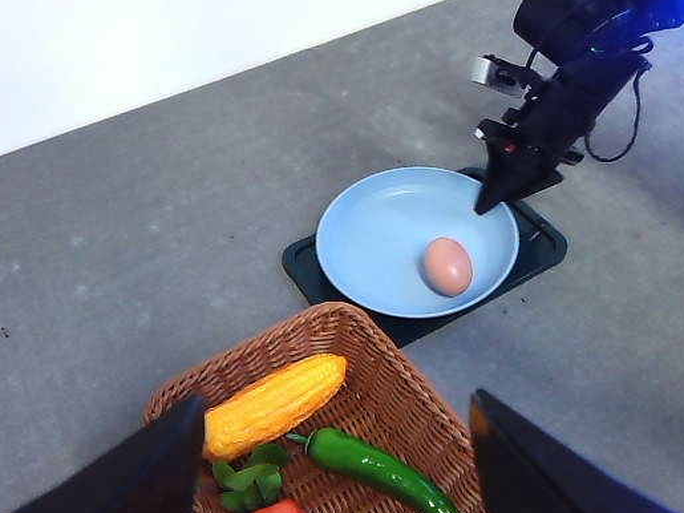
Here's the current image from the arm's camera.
Prompt: What is the distance between the camera and point (x=276, y=392)? Reply in plain English.
Response: 47.1 cm or so.

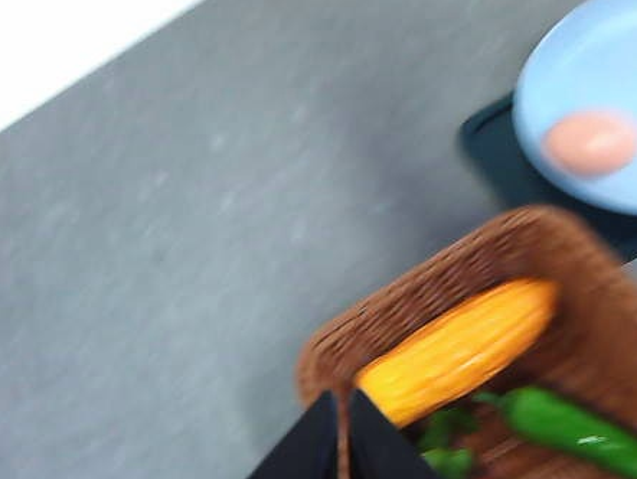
Prompt: What is the distance between the camera and point (x=307, y=182)? Reply in plain English.
Response: 56.2 cm or so.

